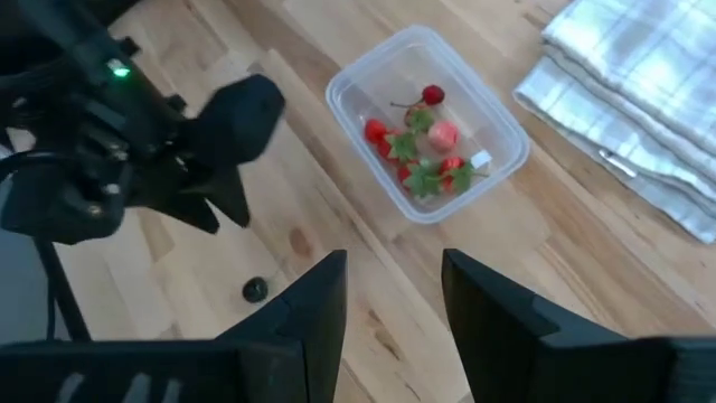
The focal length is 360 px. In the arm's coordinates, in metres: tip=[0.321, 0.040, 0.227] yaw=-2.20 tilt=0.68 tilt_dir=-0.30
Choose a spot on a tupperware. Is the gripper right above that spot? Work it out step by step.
Tupperware: pixel (425, 123)
Spot straight below the gripper: (442, 294)
Error right in the image: about -0.008 m
Error up in the image: about 0.169 m
Image right, in the arm's axes = (cos(yaw), sin(yaw)) = (cos(-2.20), sin(-2.20)) = (-0.589, -0.808)
Image up, in the arm's axes = (-sin(yaw), cos(yaw)) = (0.808, -0.589)
Move = error right * image right + error up * image up = -0.008 * (-0.589, -0.808) + 0.169 * (0.808, -0.589) = (0.141, -0.093) m
Target = tip + move = (0.321, 0.040) + (0.141, -0.093) = (0.462, -0.053) m
Length of the move = sqrt(0.141^2 + (-0.093)^2) = 0.169 m
Lined up (within 0.02 m)? 0.169 >= 0.02, so no
